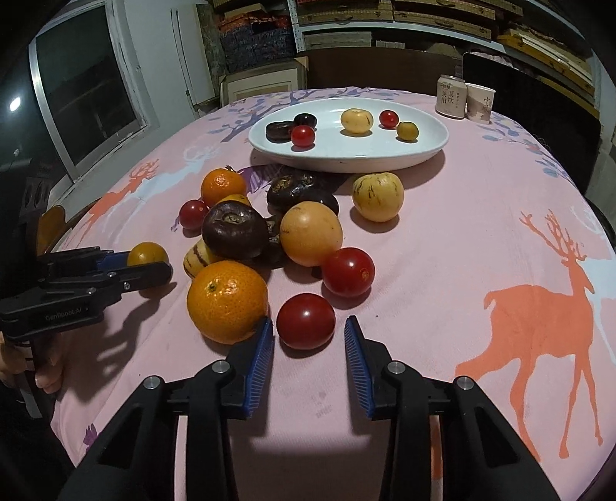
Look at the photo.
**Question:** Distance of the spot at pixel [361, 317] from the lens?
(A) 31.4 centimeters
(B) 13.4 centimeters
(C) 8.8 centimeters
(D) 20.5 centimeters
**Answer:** B

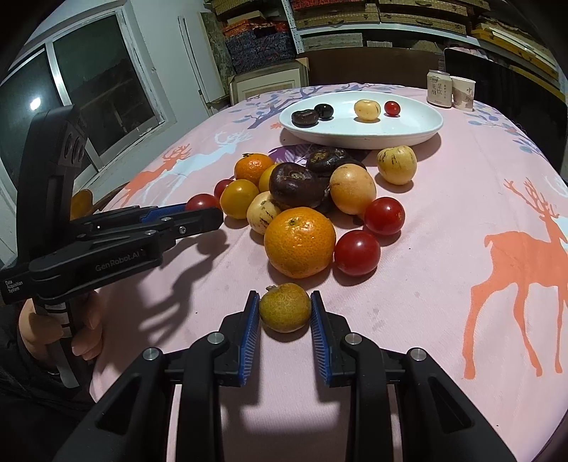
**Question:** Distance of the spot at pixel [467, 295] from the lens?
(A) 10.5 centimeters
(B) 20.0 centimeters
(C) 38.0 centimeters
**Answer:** A

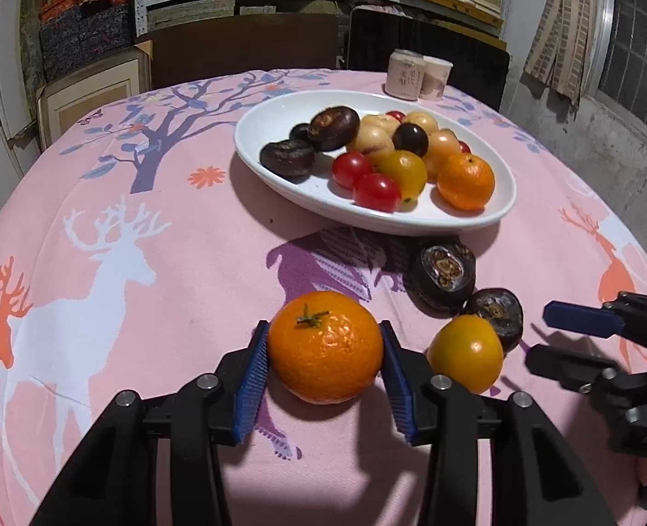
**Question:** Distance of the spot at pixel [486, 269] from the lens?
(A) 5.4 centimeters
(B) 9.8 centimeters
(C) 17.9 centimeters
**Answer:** C

